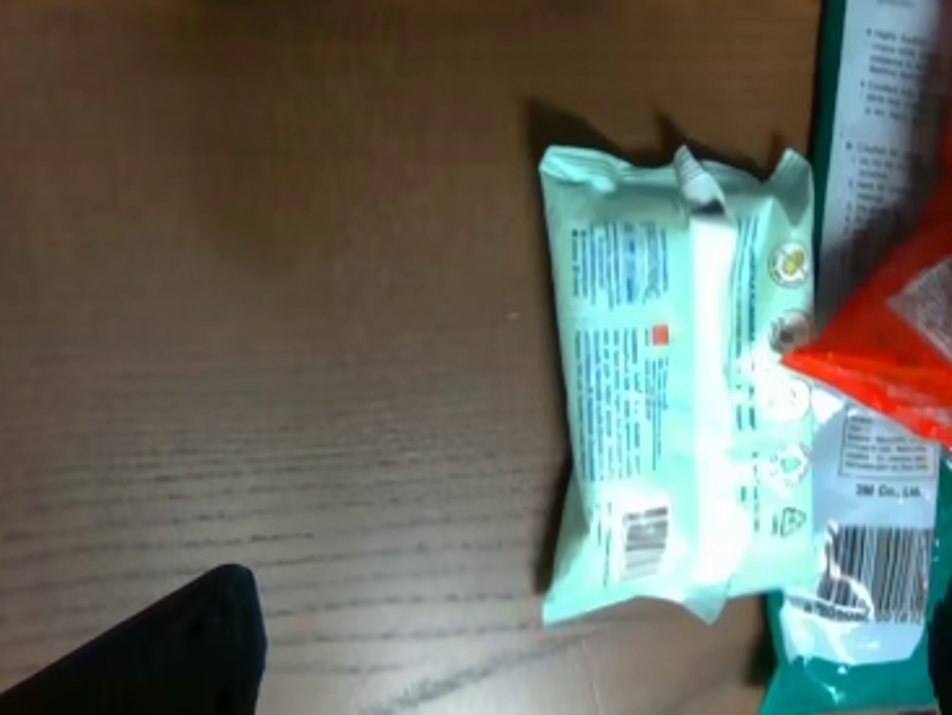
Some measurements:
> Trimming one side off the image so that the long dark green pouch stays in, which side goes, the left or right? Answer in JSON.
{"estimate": "left"}
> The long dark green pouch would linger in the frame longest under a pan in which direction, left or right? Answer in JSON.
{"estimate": "right"}
